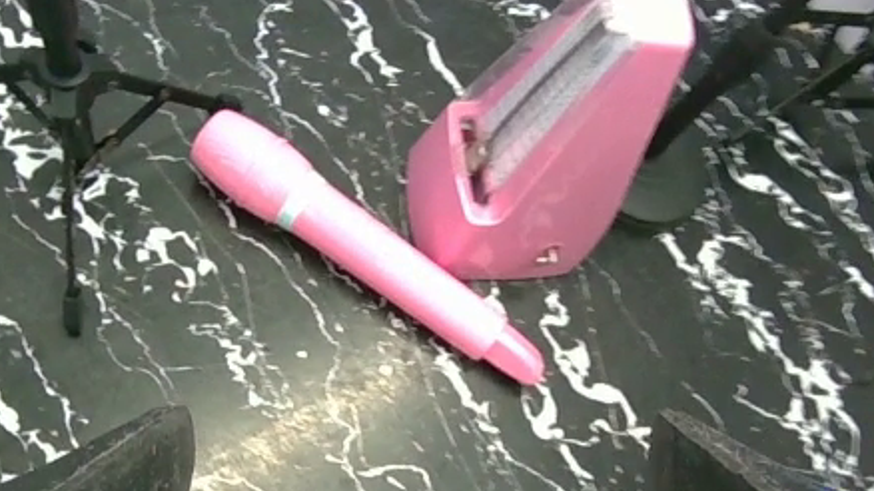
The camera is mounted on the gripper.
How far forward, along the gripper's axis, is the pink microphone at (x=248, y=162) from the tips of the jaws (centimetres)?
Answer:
In the gripper's forward direction, the gap from the tips to the pink microphone at (x=248, y=162) measures 26.1 cm.
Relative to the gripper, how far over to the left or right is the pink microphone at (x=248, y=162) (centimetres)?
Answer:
The TCP must translate sideways to align with the pink microphone at (x=248, y=162), by 9.8 cm left.
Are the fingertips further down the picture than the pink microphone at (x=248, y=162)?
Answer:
Yes.
